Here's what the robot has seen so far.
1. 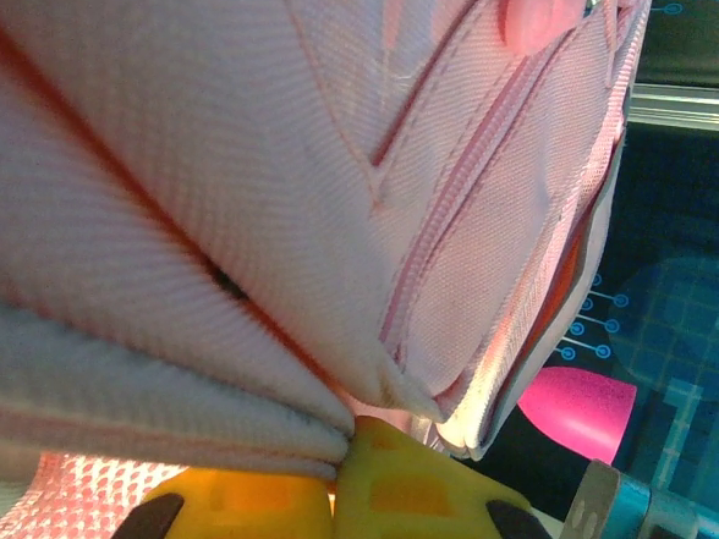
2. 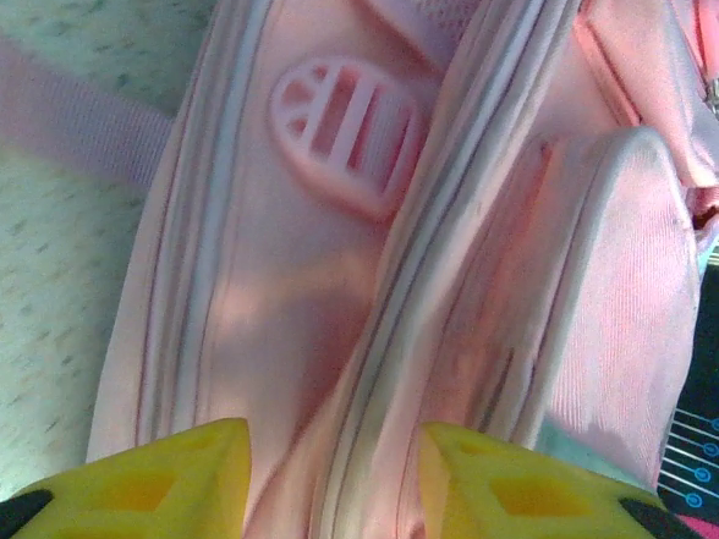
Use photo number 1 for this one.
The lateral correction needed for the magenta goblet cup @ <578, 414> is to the right.
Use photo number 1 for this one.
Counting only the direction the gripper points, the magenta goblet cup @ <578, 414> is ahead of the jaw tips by 28.0 centimeters.
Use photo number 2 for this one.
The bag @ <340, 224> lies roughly 6.4 centimeters from the fingertips.
